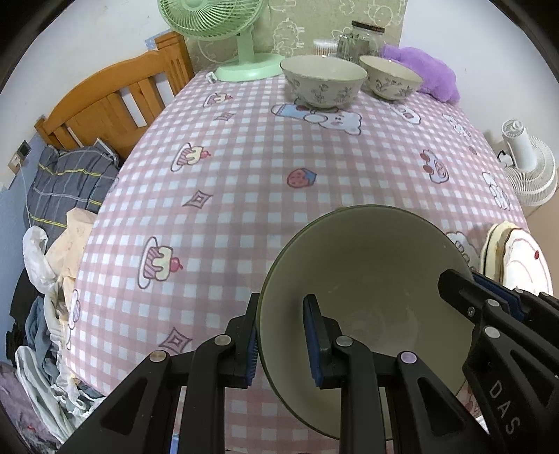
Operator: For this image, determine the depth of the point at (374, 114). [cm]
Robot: 27.6 cm
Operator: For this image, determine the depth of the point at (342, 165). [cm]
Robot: 22.6 cm
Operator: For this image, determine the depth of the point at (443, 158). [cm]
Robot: 23.9 cm
